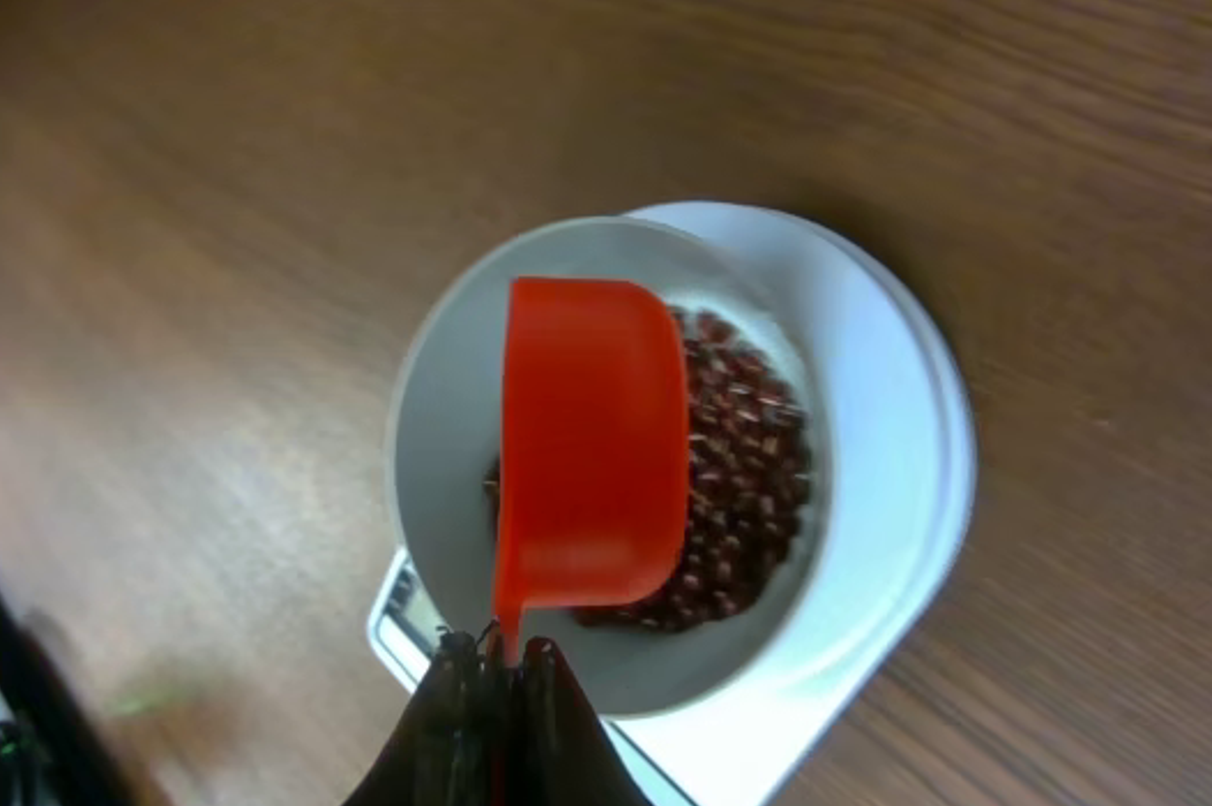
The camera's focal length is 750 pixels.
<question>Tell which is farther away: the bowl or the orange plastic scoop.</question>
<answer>The bowl</answer>
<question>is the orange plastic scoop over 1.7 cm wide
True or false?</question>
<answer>True</answer>
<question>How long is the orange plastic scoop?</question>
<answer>6 cm</answer>
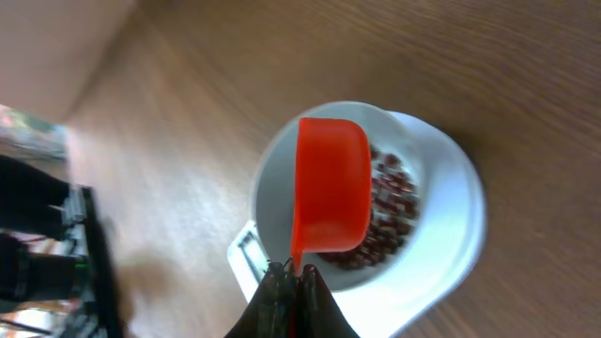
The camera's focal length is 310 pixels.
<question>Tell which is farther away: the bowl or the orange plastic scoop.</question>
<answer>The bowl</answer>
